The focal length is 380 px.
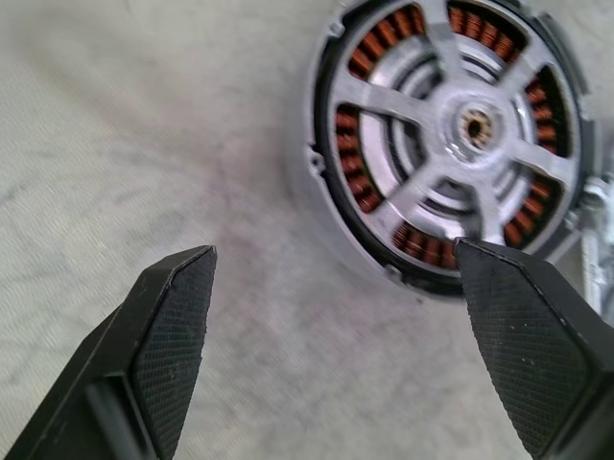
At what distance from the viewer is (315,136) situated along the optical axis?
0.338 ft

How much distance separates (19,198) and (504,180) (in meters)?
0.151

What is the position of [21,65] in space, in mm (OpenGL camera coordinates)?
(-87, 50, -114)

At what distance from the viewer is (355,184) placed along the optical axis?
0.368 ft

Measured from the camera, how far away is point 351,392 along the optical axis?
13.7cm

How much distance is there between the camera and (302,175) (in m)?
0.109

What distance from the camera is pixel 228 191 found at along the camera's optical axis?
0.128m

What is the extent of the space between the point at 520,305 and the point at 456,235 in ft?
0.158

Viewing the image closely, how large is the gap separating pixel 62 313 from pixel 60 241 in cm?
2.2

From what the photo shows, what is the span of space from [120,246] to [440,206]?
10.2 centimetres

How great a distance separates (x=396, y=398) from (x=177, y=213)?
104mm

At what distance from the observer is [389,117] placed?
0.371 ft

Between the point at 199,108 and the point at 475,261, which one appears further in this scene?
the point at 199,108

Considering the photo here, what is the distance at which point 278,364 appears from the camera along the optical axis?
0.131m

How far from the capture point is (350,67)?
0.111 metres

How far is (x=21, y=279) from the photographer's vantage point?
0.112 metres

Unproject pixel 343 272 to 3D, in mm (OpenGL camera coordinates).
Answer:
(15, -16, -138)

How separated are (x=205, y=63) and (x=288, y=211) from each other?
5.8 cm

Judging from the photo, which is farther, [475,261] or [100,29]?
[100,29]

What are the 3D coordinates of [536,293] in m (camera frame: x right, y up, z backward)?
(0.043, -0.012, -0.069)

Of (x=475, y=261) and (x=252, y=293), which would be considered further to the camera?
(x=252, y=293)
